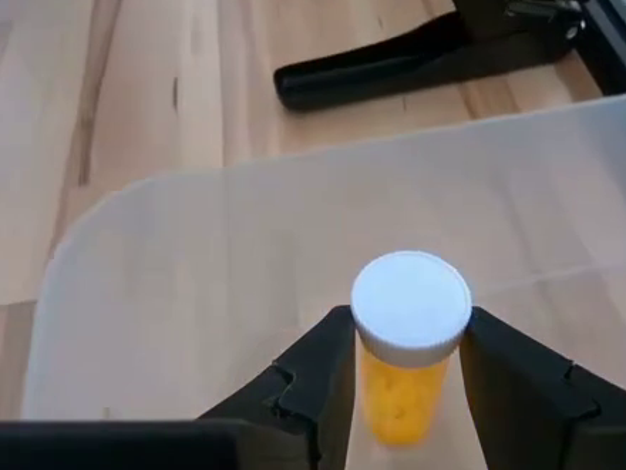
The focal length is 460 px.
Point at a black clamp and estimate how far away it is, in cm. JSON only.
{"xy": [510, 30], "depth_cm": 20.4}
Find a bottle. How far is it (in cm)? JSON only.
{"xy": [411, 305], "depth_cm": 9.8}
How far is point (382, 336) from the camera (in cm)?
9.4
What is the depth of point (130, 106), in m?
0.220
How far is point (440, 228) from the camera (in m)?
0.185
